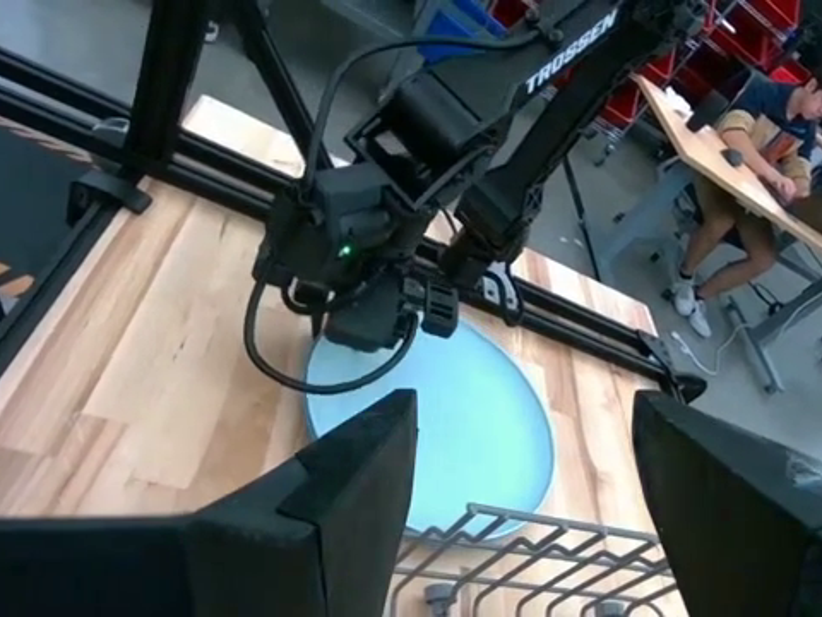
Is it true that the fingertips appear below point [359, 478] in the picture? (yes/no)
No
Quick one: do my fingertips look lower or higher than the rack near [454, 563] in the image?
Higher
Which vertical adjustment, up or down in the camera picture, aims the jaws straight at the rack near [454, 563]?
Down
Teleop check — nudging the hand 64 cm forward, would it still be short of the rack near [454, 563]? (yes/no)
No
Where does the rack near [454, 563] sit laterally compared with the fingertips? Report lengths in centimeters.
Left: 2.7 cm
